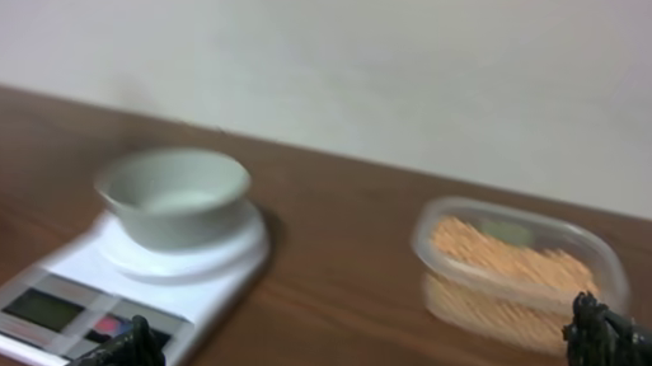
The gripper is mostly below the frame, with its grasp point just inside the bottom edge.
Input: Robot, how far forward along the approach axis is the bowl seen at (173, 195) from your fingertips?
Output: 29.9 centimeters from the fingertips.
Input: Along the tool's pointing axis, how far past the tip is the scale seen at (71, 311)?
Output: 16.8 centimeters more.
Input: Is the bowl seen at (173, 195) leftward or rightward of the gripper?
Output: Left, as far as I can tell.
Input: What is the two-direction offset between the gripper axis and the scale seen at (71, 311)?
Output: You'd move 20.9 centimeters left and 12.6 centimeters down.
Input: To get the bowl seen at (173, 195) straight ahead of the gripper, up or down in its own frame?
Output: You'd move down.
